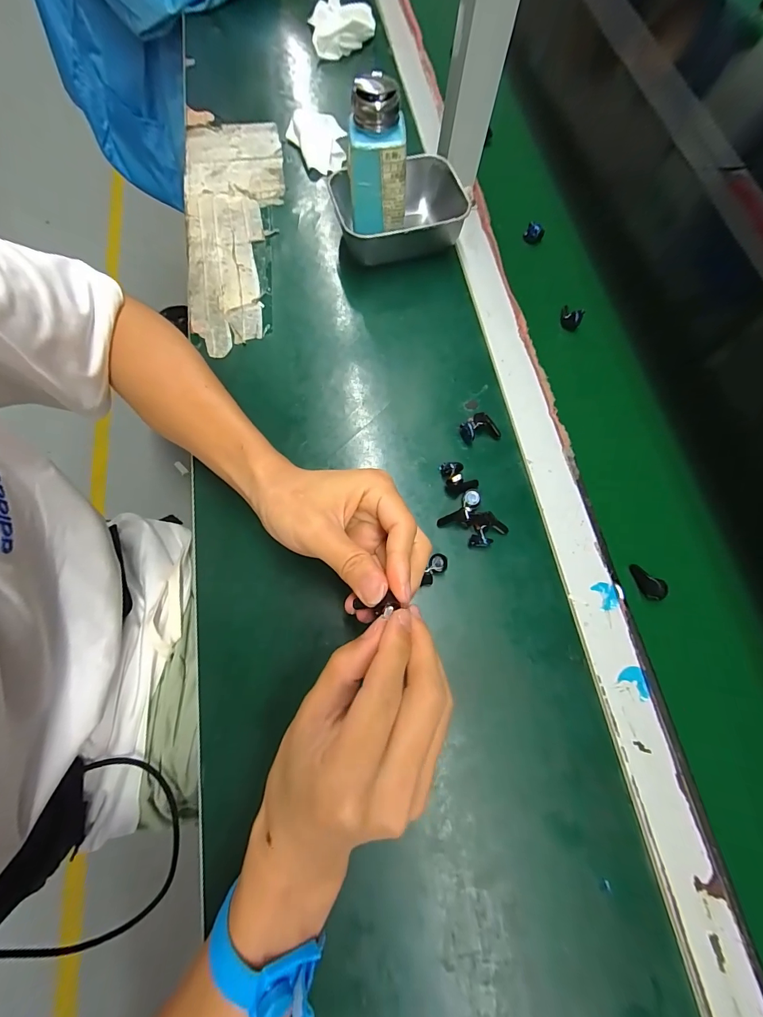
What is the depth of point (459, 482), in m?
0.32
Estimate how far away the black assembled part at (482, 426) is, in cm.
35.0
